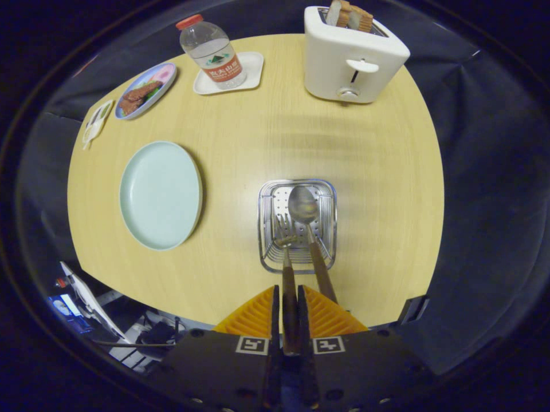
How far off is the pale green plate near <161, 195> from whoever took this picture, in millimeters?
about 291 mm
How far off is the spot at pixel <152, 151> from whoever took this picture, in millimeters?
about 276 mm
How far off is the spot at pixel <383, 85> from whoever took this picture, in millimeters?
about 164 mm
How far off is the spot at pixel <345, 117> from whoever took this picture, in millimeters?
about 254 mm
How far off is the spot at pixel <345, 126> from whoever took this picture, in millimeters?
about 256 mm
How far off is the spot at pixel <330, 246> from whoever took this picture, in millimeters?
about 264 mm
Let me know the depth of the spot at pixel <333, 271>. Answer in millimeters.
about 273 mm
